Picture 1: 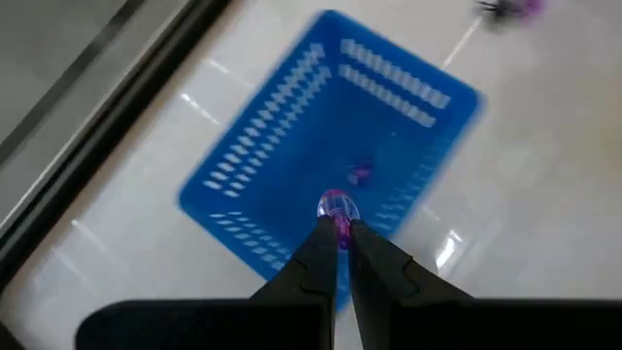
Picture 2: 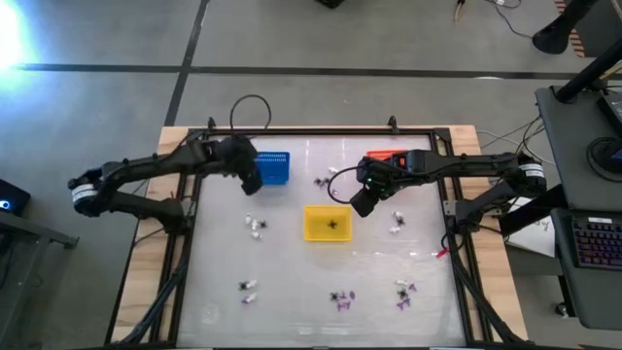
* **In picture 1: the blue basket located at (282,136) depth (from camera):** 9.3 inches
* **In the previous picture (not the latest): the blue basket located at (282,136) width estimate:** 6.0 inches
